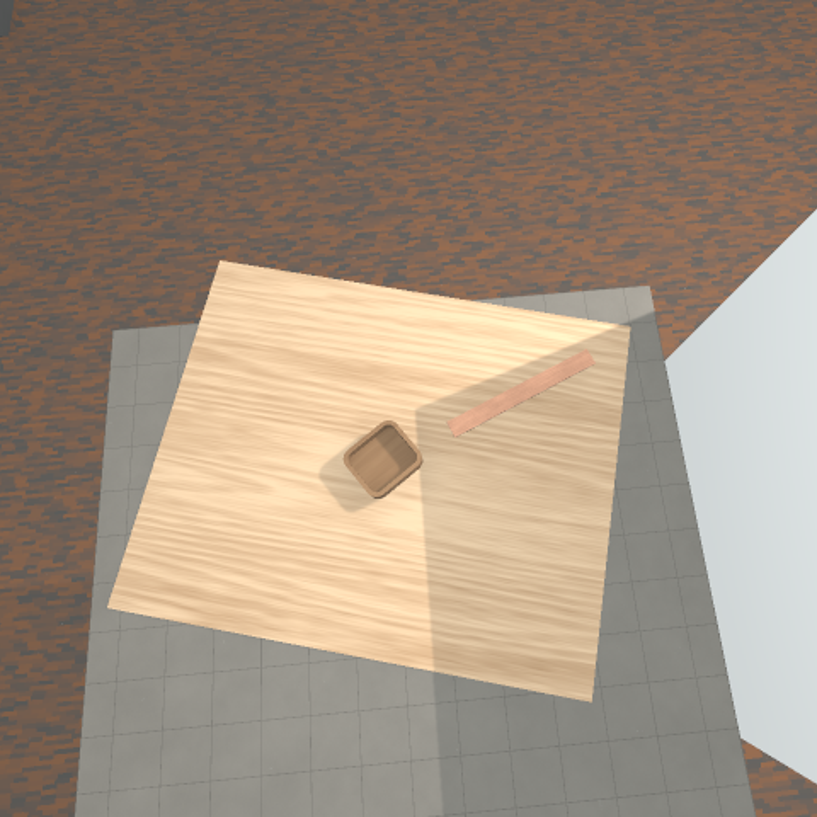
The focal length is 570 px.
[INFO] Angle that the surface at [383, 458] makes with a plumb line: 90 deg
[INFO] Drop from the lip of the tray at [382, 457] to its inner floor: 1.6 cm
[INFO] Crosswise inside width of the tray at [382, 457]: 5.8 cm
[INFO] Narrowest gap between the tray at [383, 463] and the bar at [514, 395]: 4.6 cm
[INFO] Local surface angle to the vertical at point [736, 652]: 0 deg
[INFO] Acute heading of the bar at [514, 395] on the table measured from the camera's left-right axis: 27 deg
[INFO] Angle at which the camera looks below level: 74 deg
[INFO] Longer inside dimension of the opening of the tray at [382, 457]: 6.7 cm
